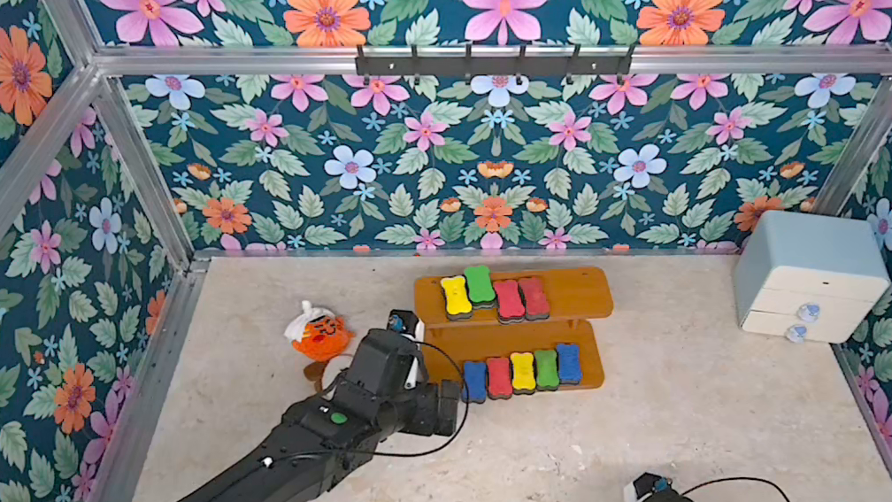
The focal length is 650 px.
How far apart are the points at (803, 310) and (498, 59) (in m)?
0.620
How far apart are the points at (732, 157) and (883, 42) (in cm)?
25.9
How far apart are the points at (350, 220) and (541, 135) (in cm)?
38.4
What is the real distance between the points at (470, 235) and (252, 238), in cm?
41.7
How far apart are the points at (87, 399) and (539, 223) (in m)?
0.812
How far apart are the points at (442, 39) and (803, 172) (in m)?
0.674
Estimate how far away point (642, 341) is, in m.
1.110
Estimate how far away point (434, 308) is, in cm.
96.0
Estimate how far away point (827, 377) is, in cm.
106.3
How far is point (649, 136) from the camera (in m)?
1.083
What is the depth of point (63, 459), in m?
0.929
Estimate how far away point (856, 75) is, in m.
0.981
